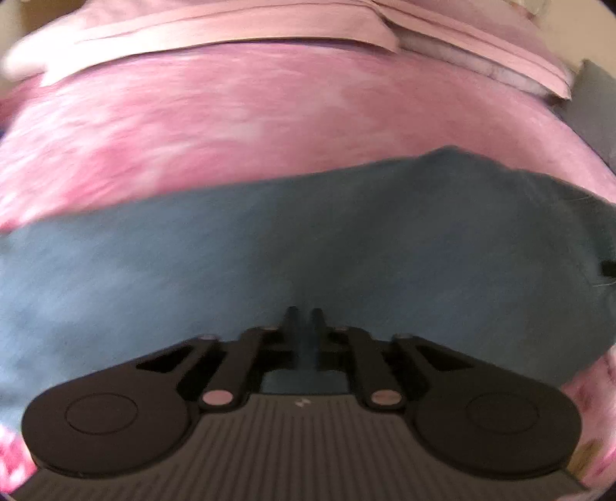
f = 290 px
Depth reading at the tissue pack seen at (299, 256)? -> This image doesn't seem to have a tissue pack in it.
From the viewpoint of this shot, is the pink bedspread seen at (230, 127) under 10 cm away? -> nope
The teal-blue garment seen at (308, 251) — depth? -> 18.8 cm
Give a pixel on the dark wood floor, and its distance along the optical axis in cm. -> I don't see the dark wood floor anywhere in the frame.
